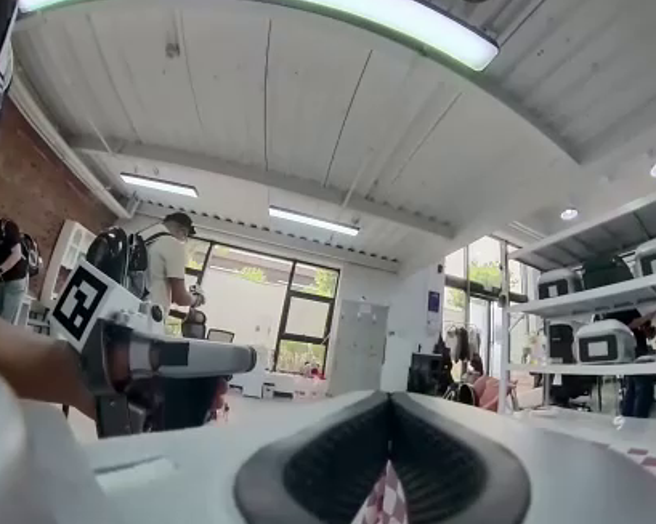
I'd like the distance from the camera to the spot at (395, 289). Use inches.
192.1 inches
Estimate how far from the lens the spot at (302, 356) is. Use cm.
453.9 centimeters
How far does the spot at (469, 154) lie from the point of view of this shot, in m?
1.964 meters
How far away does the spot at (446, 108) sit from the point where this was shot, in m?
1.611 meters
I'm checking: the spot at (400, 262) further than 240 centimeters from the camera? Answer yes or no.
yes
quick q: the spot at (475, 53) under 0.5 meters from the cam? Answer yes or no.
no
